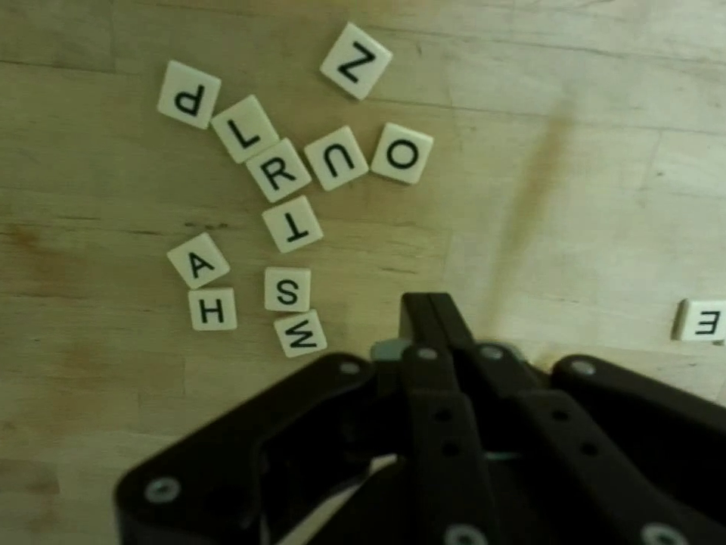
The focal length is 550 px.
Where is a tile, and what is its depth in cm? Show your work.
Location: (358, 59)
Edges: (333, 46), (379, 77)
Apparent size = √((379 − 333)² + (77 − 46)²) = 55 px
True size ≈ 1.9 cm
Depth = focal length × true size ÷ apparent size = 550 × 1.9 ÷ 55 = 19.0 cm
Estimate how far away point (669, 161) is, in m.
0.209
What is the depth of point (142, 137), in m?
0.208
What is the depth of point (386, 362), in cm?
13.4
